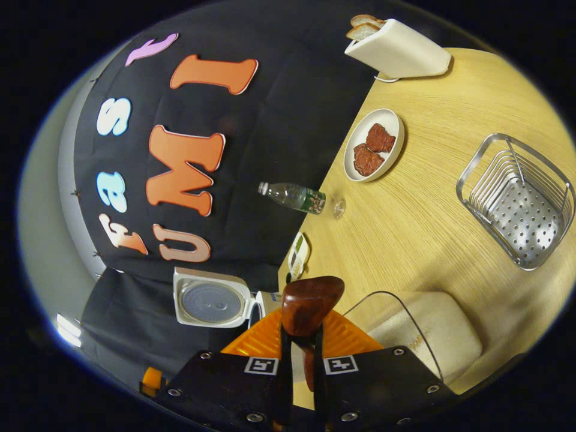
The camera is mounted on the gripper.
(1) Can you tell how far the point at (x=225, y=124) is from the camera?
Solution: 0.532 m
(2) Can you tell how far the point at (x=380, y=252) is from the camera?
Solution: 0.307 m
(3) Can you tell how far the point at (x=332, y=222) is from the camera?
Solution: 0.527 m
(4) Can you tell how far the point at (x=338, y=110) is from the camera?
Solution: 0.524 m
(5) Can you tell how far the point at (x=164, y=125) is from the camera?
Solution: 0.494 m
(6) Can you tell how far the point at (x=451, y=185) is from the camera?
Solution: 0.184 m
